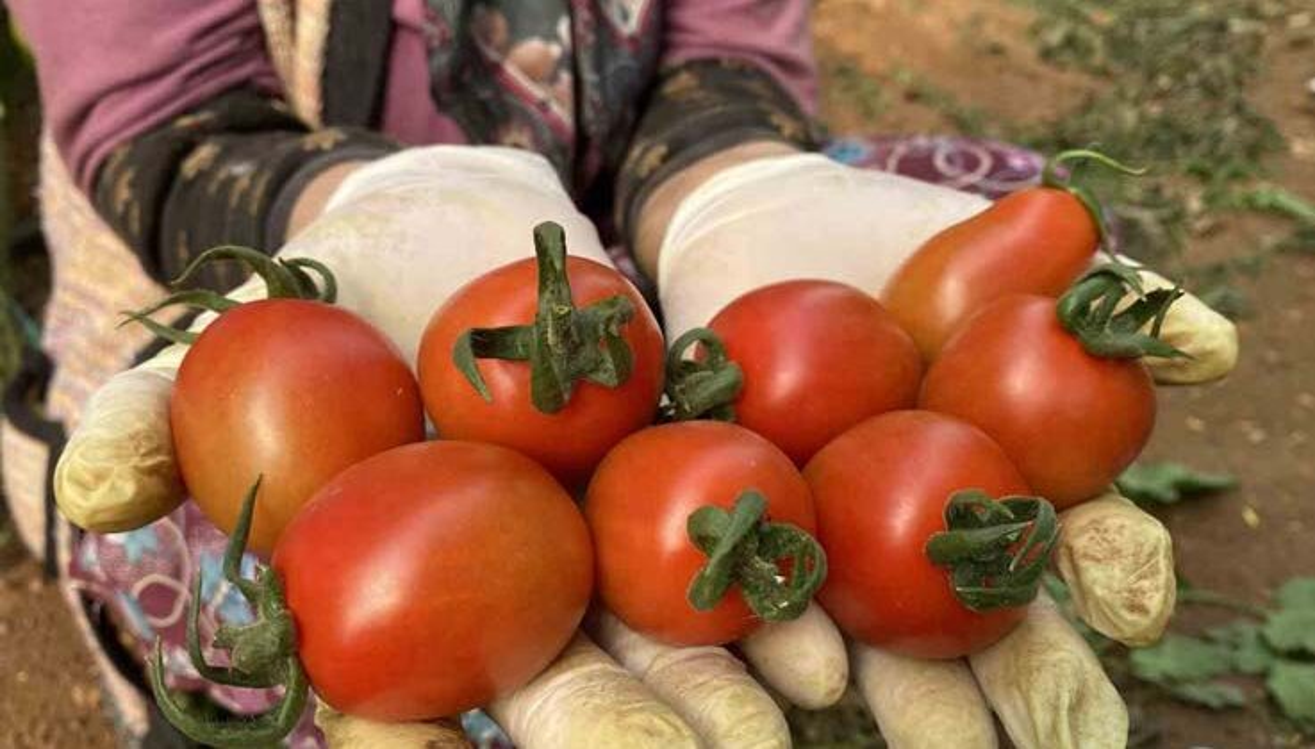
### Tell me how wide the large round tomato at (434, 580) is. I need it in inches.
2.0

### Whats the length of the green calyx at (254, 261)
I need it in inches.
1.8

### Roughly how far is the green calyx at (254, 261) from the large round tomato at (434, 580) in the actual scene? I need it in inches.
3.6

